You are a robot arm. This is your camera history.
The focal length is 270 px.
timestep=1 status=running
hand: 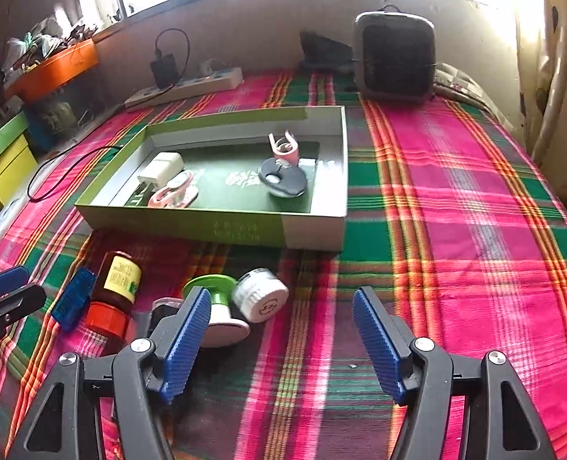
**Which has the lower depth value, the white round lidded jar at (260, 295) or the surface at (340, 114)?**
white round lidded jar at (260, 295)

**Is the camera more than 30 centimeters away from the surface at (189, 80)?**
Yes

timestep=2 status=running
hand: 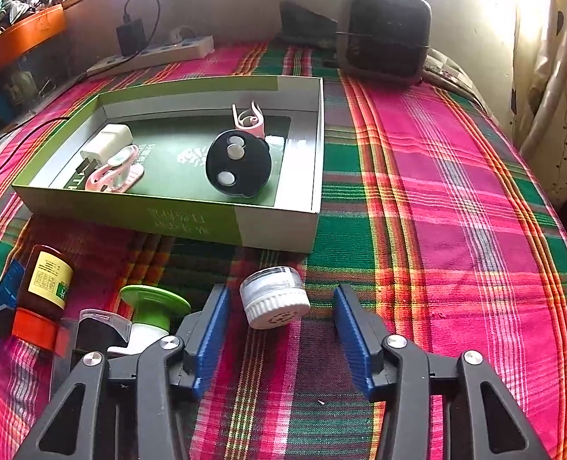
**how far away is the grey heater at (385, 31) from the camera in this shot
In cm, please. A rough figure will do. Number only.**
24

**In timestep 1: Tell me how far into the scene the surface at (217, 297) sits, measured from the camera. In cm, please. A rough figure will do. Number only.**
14

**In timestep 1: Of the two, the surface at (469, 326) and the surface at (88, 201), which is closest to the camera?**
surface at (469, 326)

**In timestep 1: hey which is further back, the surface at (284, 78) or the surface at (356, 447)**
surface at (284, 78)

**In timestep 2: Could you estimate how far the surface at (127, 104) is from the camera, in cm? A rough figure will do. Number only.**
23

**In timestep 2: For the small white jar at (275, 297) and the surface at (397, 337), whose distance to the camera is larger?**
small white jar at (275, 297)

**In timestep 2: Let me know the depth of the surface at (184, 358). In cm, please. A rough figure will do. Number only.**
7

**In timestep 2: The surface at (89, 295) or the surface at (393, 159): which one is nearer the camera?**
surface at (89, 295)

